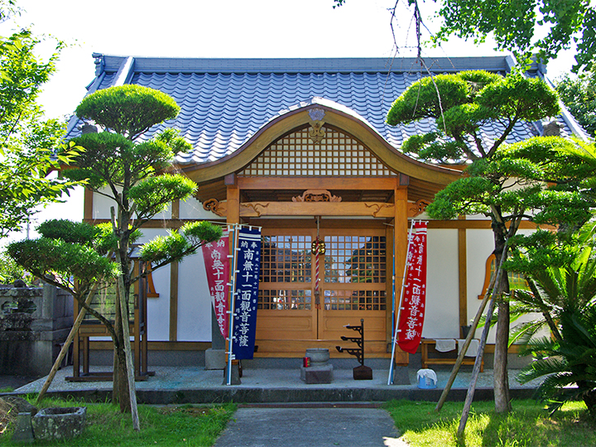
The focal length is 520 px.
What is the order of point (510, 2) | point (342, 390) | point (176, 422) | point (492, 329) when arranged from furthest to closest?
point (492, 329) → point (342, 390) → point (176, 422) → point (510, 2)

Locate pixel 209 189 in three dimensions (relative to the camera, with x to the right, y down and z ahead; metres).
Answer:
(-1.73, -0.66, 10.19)

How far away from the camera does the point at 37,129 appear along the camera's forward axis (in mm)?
7006

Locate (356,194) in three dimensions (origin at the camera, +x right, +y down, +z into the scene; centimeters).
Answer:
(122, -62, 1081)

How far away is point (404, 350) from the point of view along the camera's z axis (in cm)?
911

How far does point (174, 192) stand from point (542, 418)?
5.72 meters

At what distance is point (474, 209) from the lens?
739 cm

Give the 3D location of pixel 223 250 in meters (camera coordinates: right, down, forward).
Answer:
(-1.35, 0.49, 9.43)

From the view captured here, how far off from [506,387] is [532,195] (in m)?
2.61

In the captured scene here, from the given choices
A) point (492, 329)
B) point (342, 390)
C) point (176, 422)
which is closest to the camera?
point (176, 422)

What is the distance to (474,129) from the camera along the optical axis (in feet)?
23.5

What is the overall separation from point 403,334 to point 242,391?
2972 millimetres

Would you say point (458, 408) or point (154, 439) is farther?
point (458, 408)

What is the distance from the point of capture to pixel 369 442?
634 centimetres

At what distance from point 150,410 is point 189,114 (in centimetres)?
759

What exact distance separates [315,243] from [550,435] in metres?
5.96

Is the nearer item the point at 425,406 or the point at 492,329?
the point at 425,406

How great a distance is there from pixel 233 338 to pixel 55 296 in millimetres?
4159

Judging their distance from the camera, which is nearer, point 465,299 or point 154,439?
point 154,439

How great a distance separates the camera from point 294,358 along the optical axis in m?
10.6

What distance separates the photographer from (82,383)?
9.10 m

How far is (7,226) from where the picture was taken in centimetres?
718

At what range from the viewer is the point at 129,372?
22.6 ft
